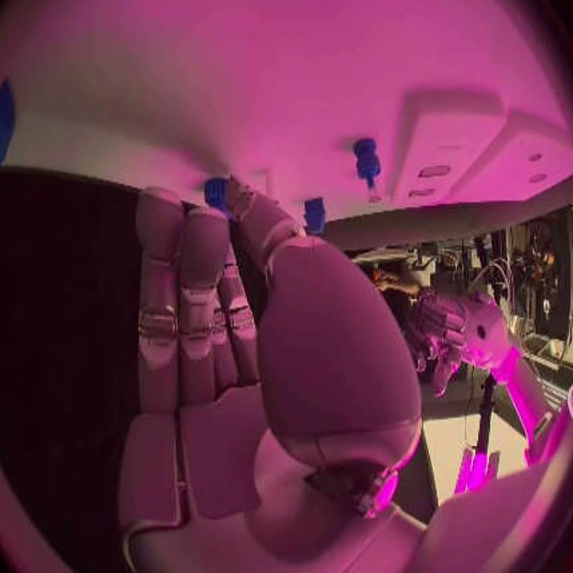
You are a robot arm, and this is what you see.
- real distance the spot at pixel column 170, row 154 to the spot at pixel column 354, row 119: 9.3 cm
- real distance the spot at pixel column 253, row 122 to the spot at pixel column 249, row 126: 0.3 cm
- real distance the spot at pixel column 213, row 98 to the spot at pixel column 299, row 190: 10.1 cm
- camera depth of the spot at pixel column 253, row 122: 6.6 cm
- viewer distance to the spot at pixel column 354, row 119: 6.8 cm
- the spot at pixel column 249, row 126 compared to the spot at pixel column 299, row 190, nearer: the spot at pixel column 249, row 126
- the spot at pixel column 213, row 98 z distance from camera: 4.9 cm
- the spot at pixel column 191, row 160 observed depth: 8.2 cm
